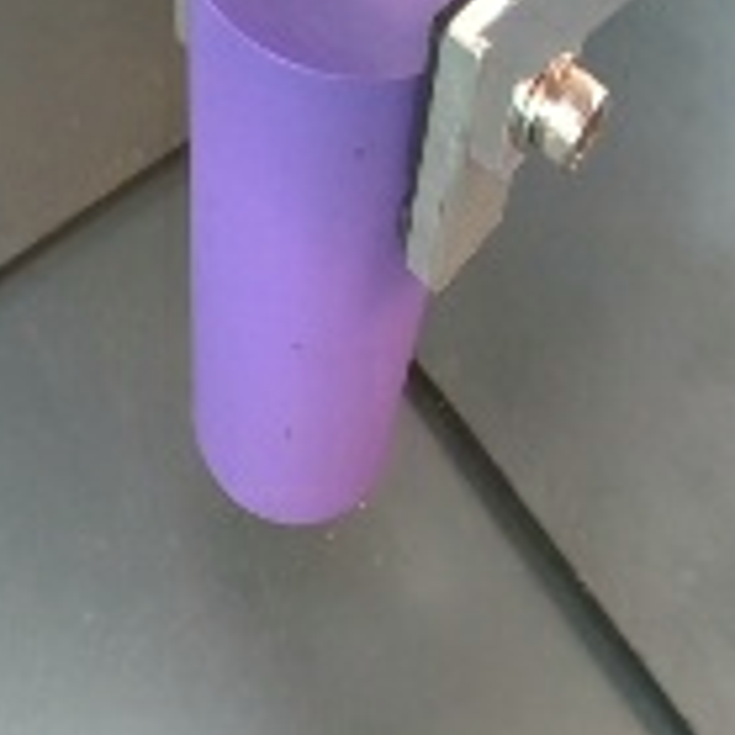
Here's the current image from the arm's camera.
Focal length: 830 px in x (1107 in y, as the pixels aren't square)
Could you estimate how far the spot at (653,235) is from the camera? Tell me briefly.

It's roughly 27.0 centimetres from the lens.

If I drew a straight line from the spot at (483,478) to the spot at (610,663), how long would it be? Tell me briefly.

Looks like 5.9 centimetres.

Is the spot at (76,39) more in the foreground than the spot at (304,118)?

No

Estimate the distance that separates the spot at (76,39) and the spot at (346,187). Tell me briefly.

I get 20.4 centimetres.

